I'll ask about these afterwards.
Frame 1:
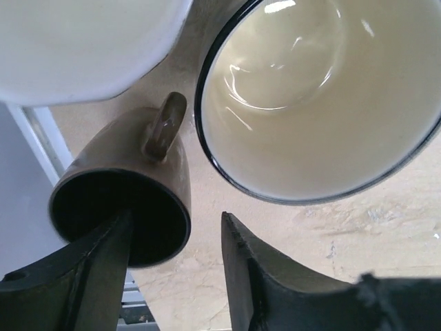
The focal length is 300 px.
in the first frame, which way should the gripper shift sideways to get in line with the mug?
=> right
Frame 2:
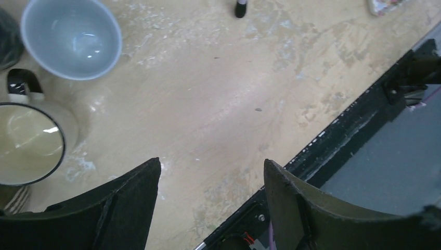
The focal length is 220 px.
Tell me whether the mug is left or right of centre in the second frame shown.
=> left
